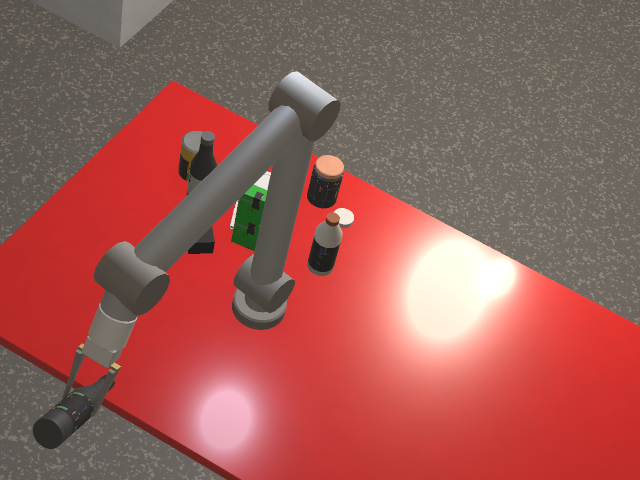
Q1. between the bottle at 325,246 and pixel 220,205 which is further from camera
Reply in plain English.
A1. Looks like the bottle at 325,246.

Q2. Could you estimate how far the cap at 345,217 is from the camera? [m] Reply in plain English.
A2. I'd estimate 3.02 metres.

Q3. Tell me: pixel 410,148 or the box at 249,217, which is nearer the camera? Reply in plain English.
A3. The box at 249,217 is nearer the lens.

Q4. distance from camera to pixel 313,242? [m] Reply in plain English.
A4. Pixel 313,242 sits about 2.85 metres away.

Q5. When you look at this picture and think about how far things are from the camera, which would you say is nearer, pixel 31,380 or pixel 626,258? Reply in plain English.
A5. Pretty sure it's pixel 31,380.

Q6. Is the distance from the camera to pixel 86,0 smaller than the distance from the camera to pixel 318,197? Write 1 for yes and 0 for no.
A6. 0

